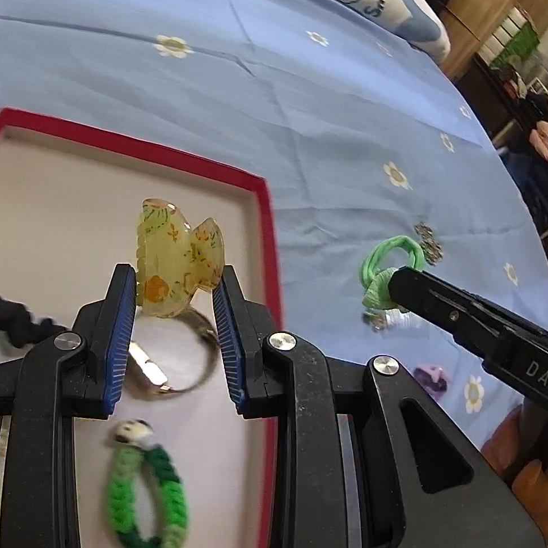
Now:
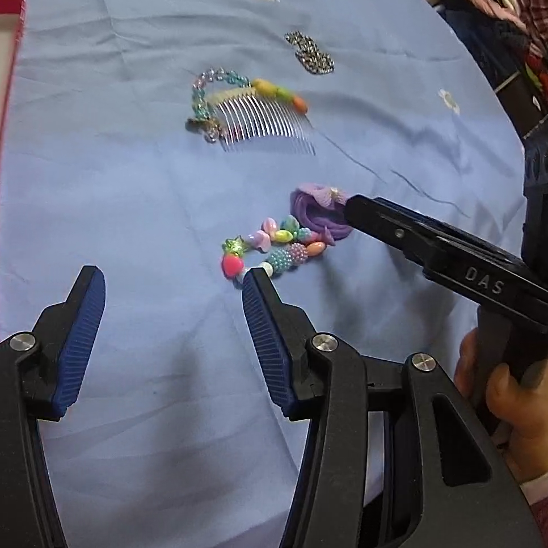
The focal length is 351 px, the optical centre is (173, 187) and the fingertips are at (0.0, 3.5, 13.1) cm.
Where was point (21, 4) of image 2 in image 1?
[264, 190]
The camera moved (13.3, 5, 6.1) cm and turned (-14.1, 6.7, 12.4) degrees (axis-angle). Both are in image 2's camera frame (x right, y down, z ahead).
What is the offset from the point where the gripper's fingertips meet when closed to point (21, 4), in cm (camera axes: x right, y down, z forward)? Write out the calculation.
Same point in image 1: (264, 190)
Lens distortion: too large to triangulate
Depth by eye ≈ 20.3 cm
Right of the camera ≈ -10.5 cm
Down from the camera ≈ -12.7 cm
Offset = (right, down, depth) - fingertips = (-10.5, -12.7, 20.3) - (0.0, 3.5, 13.1) = (-10.5, -16.2, 7.2) cm
Between the fingers? no
